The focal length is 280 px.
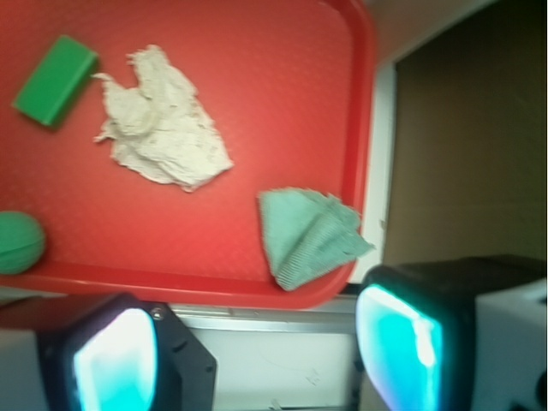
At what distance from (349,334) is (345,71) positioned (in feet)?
0.814

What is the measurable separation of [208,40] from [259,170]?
11.5 cm

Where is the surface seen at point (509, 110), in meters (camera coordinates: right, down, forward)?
(0.163, -0.064, 0.168)

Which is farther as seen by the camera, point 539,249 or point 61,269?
point 61,269

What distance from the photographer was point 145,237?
21.1 cm

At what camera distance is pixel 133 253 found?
208mm

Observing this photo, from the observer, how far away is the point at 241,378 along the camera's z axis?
232mm

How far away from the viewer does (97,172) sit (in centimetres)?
20.1

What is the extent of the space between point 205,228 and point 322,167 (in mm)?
115

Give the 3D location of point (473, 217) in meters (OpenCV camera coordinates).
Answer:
(0.149, 0.005, 0.188)

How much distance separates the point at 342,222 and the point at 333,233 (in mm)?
13

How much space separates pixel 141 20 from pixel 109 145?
10.4cm

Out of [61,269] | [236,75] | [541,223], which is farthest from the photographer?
[236,75]

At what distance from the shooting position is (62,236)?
0.194 metres

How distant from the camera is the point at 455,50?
20.9 centimetres

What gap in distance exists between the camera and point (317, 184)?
25.0 cm

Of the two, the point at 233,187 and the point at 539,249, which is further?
the point at 233,187

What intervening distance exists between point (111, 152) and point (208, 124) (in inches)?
2.93

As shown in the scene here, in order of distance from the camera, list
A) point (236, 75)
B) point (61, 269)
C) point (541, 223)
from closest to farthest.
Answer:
point (541, 223), point (61, 269), point (236, 75)

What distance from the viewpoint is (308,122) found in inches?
9.84

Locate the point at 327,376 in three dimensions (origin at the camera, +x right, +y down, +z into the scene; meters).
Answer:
(0.062, 0.155, 0.255)

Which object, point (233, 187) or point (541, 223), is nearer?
point (541, 223)

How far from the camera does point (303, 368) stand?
9.78 inches
